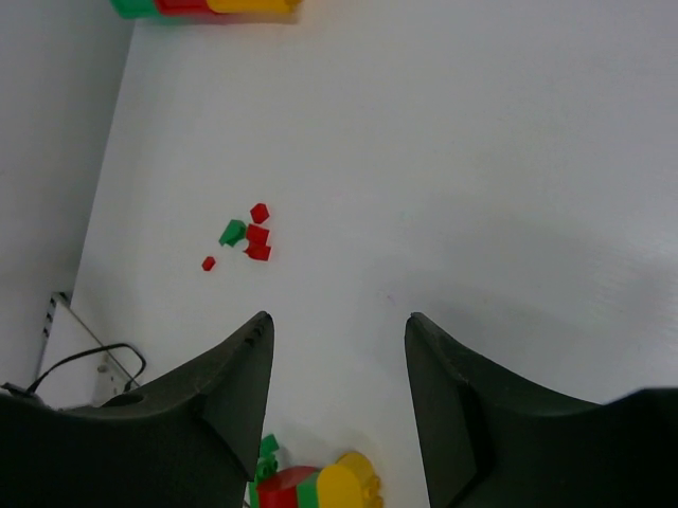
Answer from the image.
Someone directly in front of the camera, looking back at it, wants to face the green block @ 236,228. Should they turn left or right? right
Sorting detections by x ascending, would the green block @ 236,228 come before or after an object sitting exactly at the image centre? before
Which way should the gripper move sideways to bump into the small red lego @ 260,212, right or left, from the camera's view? left
